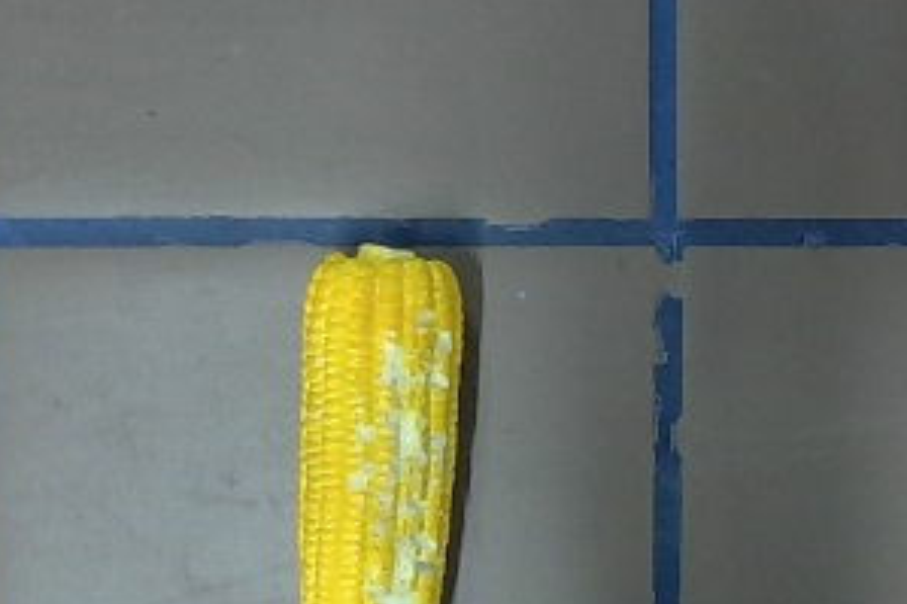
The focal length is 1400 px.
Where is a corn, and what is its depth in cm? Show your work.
Pixel: (386, 311)
Endpoints: (299, 518), (447, 526)
Size in pixels = √((447 - 299)² + (526 - 518)²) = 148 px
True size ≈ 4.8 cm
Distance from the camera = focal length × true size / size in pixels = 1400 × 4.8 / 148 = 45.4 cm
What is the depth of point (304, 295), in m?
0.49
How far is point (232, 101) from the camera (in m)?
0.48
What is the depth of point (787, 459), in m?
0.51
